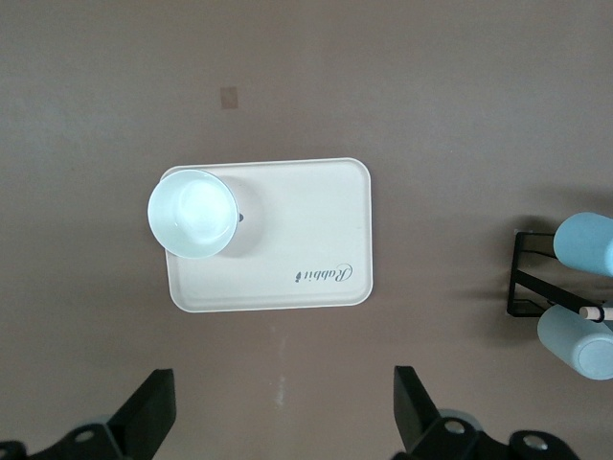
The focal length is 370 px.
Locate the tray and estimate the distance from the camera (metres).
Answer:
(306,241), 0.558 metres

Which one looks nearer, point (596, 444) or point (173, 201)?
point (173, 201)

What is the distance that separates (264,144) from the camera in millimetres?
538

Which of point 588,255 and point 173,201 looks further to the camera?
point 173,201

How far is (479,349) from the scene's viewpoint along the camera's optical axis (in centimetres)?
58.9

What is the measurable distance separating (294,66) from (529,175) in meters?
0.379

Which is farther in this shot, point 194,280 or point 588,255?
point 194,280

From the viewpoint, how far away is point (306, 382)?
1.956 feet

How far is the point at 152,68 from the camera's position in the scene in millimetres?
521

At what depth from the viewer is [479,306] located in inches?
22.76

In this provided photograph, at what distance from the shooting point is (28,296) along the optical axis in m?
0.572

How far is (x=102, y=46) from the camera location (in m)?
0.516

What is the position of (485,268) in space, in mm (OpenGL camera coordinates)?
(270, -53, -569)

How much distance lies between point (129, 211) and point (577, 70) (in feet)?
2.230

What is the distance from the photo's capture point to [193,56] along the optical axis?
519mm

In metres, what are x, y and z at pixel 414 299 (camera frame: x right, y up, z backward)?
(0.163, -0.101, -0.576)

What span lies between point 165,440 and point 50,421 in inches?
7.47

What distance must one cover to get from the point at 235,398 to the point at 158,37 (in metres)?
0.555
